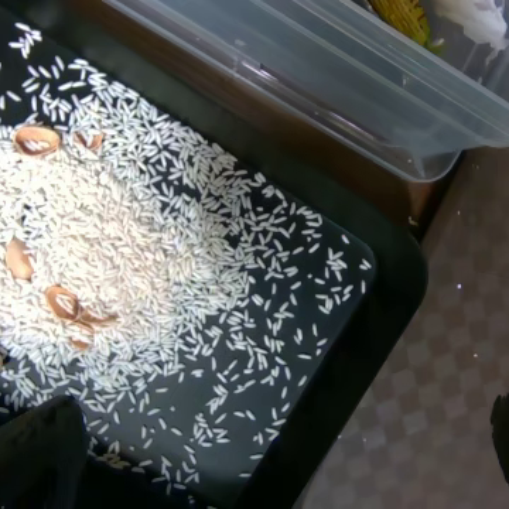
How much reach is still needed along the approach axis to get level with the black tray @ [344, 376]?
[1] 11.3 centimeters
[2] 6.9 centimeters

[1]

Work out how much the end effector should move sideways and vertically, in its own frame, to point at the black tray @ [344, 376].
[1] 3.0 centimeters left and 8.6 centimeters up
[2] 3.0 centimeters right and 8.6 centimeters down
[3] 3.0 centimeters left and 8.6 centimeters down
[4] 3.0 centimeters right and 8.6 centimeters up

[2]

